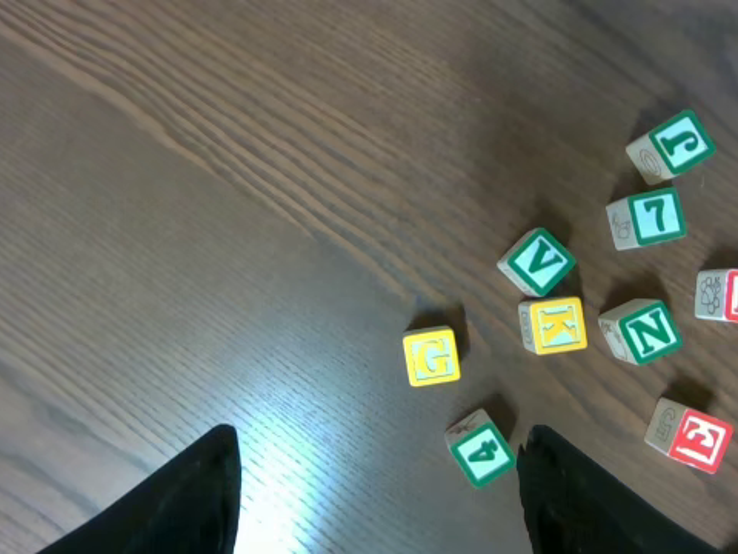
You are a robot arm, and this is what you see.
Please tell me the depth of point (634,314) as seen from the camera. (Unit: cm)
About 28.6 cm.
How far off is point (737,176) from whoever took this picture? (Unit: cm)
About 31.4 cm.
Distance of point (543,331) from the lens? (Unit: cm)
About 28.9 cm.
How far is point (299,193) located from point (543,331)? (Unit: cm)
About 17.6 cm.
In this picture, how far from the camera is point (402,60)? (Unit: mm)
About 329 mm.
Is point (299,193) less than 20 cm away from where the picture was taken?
Nope.
